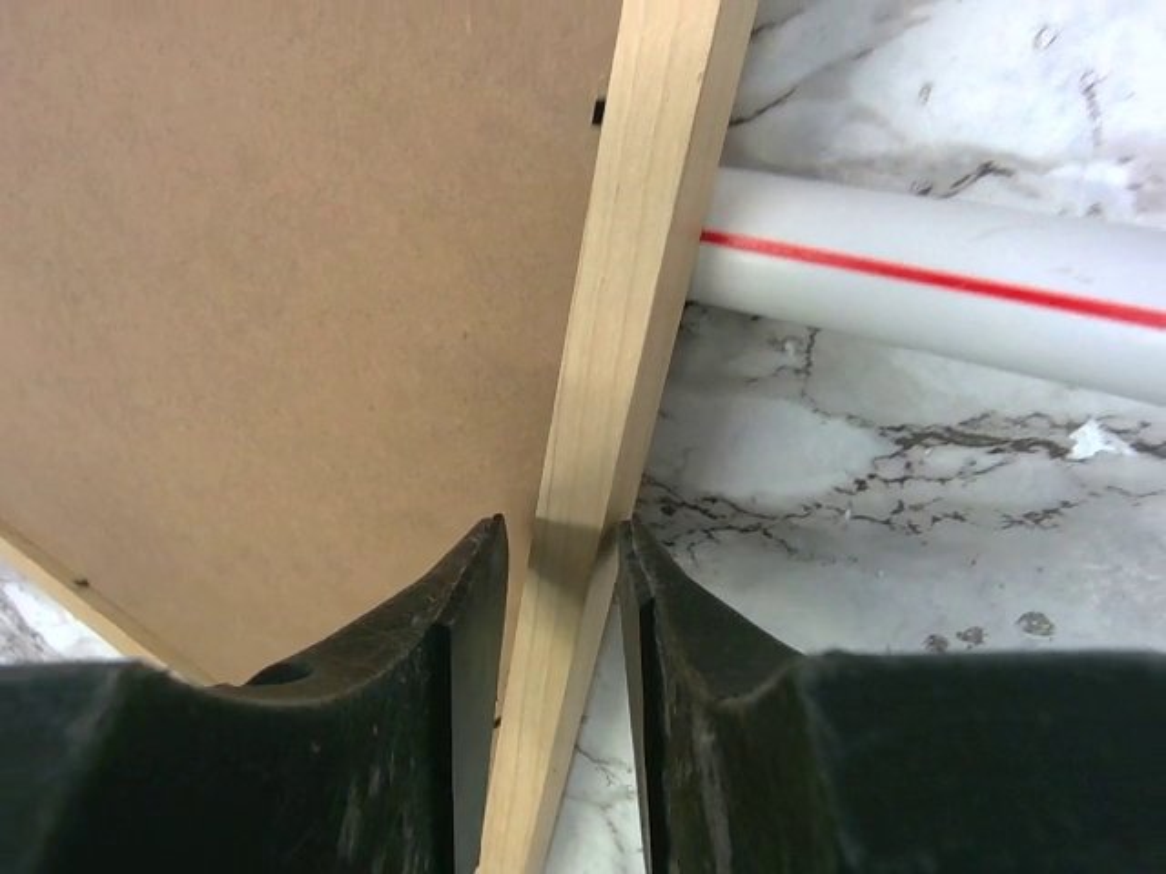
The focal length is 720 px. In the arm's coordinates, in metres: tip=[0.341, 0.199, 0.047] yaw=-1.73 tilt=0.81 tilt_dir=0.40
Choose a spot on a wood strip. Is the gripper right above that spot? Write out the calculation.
Wood strip: pixel (678, 46)
Going straight down, the gripper lands at: (561, 535)
Gap right in the image ≈ 0.031 m
Gap up in the image ≈ 0.086 m
Image right, in the arm's axes = (cos(yaw), sin(yaw)) = (cos(-1.73), sin(-1.73)) = (-0.159, -0.987)
Image up, in the arm's axes = (-sin(yaw), cos(yaw)) = (0.987, -0.159)
Move = gap right × image right + gap up × image up = 0.031 × (-0.159, -0.987) + 0.086 × (0.987, -0.159) = (0.080, -0.044) m
Goal = tip + move = (0.341, 0.199) + (0.080, -0.044) = (0.421, 0.155) m
Distance to move = √(0.080² + (-0.044)²) = 0.091 m
Lined up (within 0.02 m)? 0.091 ≥ 0.02, so no
